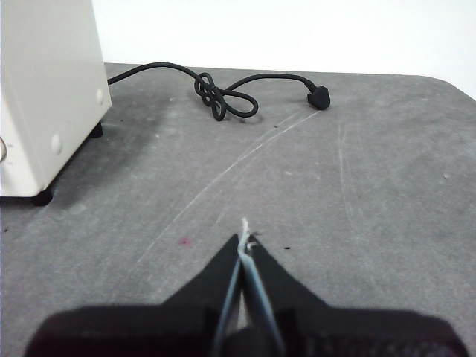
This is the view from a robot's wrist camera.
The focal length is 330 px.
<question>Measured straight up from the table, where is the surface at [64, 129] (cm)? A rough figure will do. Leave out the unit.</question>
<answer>6</answer>
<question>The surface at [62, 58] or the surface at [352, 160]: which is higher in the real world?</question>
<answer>surface at [62, 58]</answer>
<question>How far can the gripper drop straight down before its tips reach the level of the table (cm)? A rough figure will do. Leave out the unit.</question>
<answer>11</answer>
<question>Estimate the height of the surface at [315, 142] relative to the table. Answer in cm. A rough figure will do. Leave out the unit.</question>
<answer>0</answer>
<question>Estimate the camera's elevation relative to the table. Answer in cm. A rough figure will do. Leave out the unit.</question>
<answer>21</answer>
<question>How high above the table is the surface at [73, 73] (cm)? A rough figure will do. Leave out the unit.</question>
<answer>10</answer>
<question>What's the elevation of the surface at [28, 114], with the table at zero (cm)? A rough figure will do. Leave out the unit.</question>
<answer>10</answer>
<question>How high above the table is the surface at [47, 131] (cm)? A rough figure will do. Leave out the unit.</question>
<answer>7</answer>
